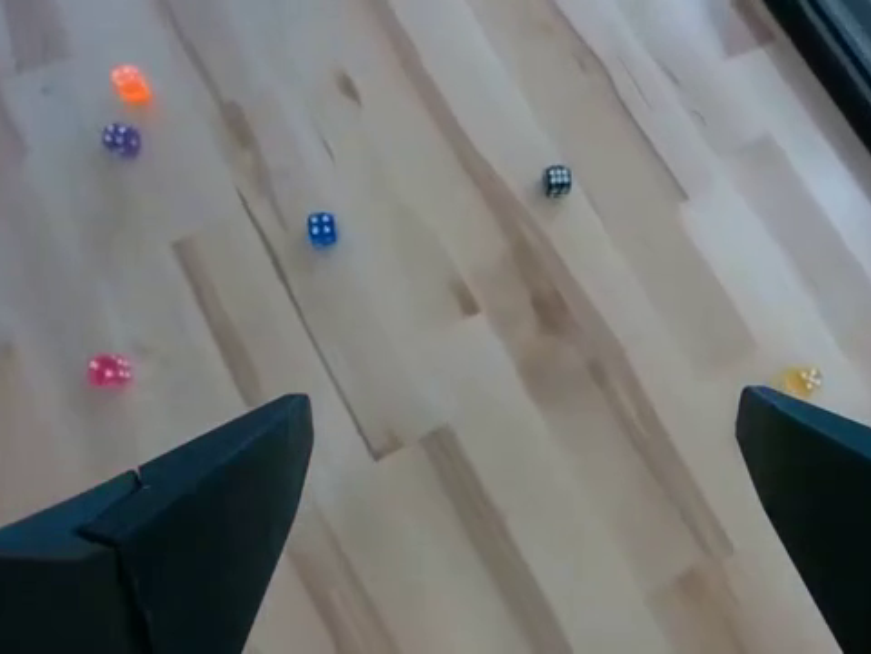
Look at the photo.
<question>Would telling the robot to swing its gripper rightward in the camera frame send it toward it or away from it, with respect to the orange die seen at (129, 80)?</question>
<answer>away from it</answer>
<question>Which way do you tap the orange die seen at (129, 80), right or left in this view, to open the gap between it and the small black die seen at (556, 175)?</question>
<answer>left</answer>
